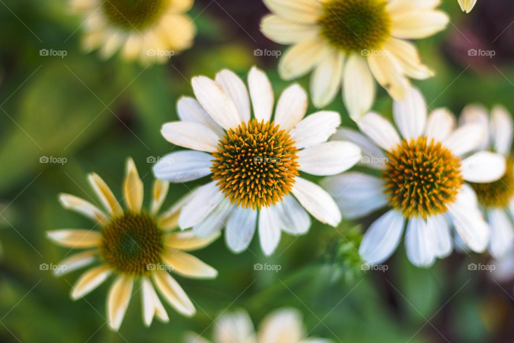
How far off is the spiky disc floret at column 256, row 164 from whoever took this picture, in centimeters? Approximately 23.8 cm.
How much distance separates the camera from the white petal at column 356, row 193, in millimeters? 259 mm from the camera.
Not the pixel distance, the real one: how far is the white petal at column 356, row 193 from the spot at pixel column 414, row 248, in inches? It's about 1.2 in.
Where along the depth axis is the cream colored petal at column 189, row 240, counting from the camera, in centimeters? The depth is 24.9 cm.
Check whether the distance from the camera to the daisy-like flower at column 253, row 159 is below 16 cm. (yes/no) no
